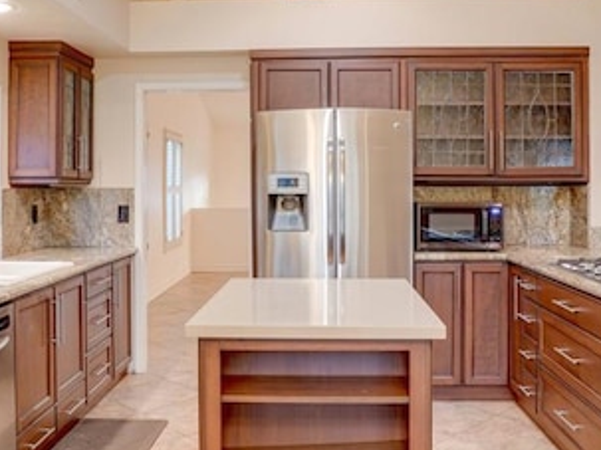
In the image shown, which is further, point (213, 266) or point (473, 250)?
point (213, 266)

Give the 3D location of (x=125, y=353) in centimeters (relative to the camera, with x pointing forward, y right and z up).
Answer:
(408, -117, -86)

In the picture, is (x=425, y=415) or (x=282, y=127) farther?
(x=282, y=127)

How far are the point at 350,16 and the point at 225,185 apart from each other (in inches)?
248

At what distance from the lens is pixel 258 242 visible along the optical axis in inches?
147

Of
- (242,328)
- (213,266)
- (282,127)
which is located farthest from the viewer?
(213,266)

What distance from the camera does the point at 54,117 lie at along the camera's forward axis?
359cm

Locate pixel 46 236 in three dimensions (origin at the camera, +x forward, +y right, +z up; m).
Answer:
(4.11, -1.73, -0.08)

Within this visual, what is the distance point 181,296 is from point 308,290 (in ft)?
16.8

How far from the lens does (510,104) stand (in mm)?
3901

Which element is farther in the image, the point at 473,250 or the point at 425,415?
the point at 473,250

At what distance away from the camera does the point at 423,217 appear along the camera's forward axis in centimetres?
385

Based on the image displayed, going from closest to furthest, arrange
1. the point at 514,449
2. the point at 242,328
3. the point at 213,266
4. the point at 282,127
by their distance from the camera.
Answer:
the point at 242,328 < the point at 514,449 < the point at 282,127 < the point at 213,266

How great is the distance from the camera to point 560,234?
13.7ft

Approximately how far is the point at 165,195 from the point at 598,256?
5188 mm

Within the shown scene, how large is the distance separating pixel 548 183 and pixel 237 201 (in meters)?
6.64

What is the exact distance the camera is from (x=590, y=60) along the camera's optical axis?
3846mm

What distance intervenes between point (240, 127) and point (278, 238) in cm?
664

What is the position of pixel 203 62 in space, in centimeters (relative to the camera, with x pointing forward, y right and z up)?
(417, -67, 113)

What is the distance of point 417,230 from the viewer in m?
3.84

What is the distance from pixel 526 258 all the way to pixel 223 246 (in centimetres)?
621

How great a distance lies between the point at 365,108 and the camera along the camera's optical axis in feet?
12.6

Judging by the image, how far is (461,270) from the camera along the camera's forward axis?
12.2ft
